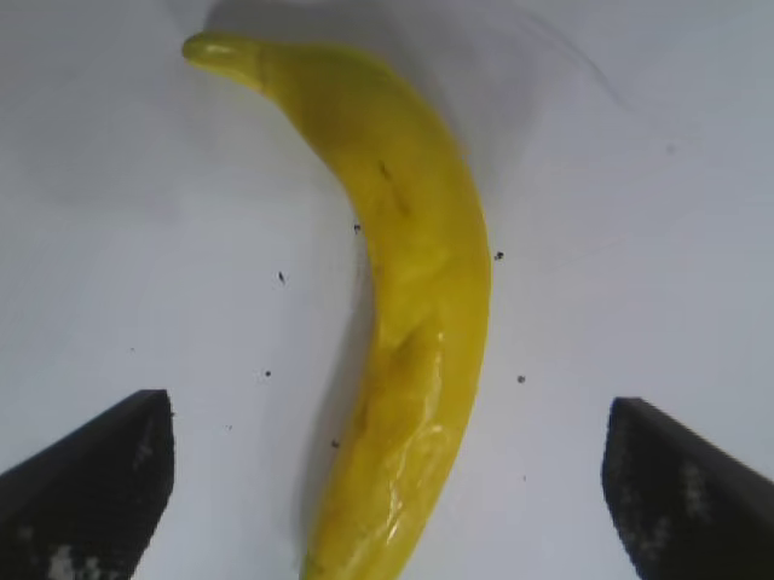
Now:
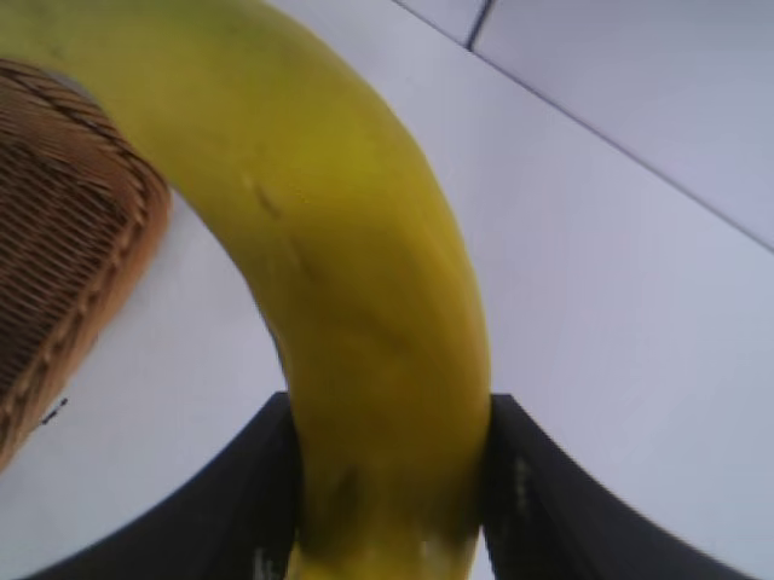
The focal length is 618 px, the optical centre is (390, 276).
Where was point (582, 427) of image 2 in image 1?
[693, 91]
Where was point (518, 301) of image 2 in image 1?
out of view
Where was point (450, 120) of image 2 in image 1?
out of view
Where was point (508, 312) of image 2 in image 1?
out of view
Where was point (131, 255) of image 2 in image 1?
out of view
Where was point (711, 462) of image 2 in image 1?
out of view
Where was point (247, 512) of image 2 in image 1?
on the gripper
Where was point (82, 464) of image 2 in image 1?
out of view
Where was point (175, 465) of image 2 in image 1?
out of view
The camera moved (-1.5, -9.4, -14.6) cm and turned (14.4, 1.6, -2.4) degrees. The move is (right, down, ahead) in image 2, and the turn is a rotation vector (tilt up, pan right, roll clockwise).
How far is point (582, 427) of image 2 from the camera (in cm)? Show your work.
In image 1: (693, 91)
Lens distortion: small
Corrected for the turn = (693, 91) rotated by (-14.4, -1.6, 2.4) degrees = (665, 264)
Parallax in y = 264 − 427 = -163 px
Pixels from centre = 264 − 276 = -12 px
Depth = (focal length × move down − pixels from centre × move ahead) / parallax = (618 × (-9.4) − (-12) × (-14.6)) / (-163) = (-5809.2 − 175.2) / (-163) = -5984.4 / (-163) = 36.7 cm
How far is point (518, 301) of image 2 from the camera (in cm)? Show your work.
In image 1: out of view, so can't triangulate
Depth ≈ 37.2 cm
